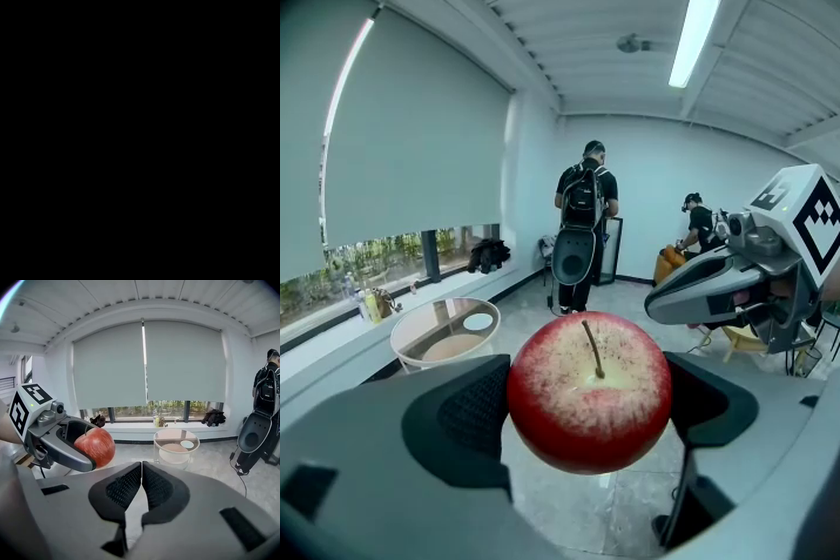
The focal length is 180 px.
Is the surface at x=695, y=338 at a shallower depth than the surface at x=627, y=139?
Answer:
yep
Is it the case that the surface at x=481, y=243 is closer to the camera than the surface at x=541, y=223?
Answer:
yep
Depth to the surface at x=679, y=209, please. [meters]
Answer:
About 2.35 m from the camera.
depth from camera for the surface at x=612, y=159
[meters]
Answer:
Roughly 2.50 m.
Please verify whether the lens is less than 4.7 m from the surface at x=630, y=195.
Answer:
yep
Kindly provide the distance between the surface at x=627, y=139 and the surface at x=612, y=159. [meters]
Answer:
~0.45 m
